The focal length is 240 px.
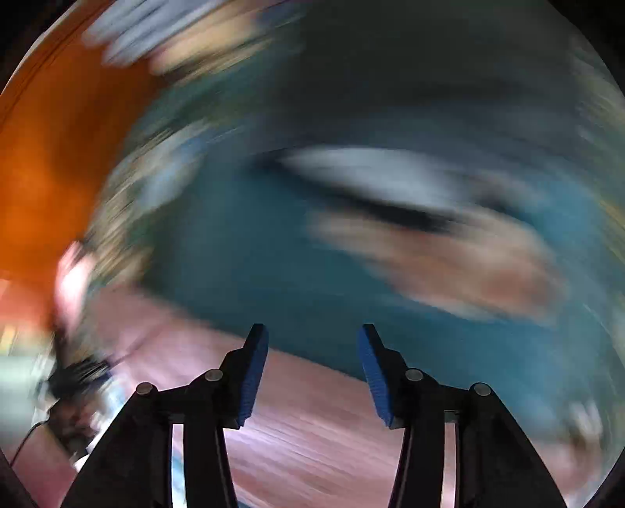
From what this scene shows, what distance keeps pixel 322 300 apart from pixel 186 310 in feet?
0.513

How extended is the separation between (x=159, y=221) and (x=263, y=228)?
0.572 feet

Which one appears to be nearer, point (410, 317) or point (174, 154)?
point (410, 317)

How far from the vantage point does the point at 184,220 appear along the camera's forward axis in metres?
0.272

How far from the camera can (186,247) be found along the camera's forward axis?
0.262 m

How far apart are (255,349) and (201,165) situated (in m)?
0.285

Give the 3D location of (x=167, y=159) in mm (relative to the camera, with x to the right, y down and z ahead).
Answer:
(-237, -172, 315)

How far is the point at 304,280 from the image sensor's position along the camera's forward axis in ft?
0.712

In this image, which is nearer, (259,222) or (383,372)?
(383,372)

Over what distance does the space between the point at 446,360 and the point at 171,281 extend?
30.5cm

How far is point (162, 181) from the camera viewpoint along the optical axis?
30.5cm

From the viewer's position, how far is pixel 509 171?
0.550ft

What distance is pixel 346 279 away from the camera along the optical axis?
0.206m

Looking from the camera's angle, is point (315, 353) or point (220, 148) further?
point (220, 148)

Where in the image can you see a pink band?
[313,422]

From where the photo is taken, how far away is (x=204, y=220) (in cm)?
26.3

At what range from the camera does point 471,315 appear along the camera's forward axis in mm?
168

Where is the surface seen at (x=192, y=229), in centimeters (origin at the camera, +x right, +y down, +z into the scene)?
(-14.5, -4.2, 26.5)
